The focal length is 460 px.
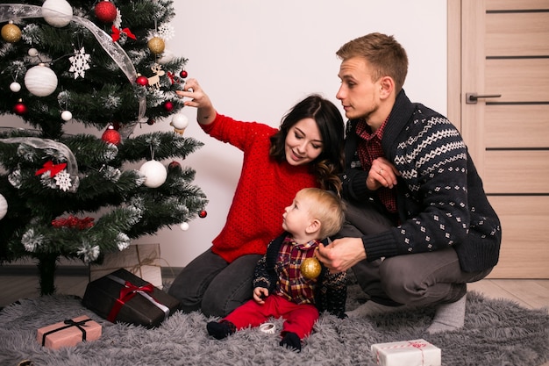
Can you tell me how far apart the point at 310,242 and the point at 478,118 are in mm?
1308

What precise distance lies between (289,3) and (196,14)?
48 cm

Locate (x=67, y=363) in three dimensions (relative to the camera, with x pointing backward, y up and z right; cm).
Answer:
(-125, -49, -56)

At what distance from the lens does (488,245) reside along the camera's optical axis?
1.52m

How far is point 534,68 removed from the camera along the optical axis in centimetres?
237

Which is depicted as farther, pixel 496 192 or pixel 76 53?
pixel 496 192

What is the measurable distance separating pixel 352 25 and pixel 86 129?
142 cm

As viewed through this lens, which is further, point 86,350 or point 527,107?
point 527,107

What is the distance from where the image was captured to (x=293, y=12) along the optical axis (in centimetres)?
233

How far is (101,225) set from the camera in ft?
4.59

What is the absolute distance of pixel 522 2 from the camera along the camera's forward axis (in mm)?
2355

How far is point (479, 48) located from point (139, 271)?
77.8 inches

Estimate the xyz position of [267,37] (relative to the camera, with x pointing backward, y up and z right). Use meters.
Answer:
(-2.35, 0.74, -0.03)

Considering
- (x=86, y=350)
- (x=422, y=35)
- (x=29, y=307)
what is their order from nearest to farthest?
(x=86, y=350) → (x=29, y=307) → (x=422, y=35)

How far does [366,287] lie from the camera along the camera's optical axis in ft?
5.50

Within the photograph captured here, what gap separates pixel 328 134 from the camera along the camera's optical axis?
176 centimetres

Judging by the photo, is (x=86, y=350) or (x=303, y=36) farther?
(x=303, y=36)

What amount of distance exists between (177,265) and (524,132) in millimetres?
1944

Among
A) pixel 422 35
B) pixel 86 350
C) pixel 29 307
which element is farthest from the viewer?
pixel 422 35

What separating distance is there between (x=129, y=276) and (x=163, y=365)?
0.51 m

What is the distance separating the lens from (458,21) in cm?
233

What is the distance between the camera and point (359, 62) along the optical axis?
1.59 metres

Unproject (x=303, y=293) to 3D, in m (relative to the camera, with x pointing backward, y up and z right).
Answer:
(-1.62, -0.39, 0.10)
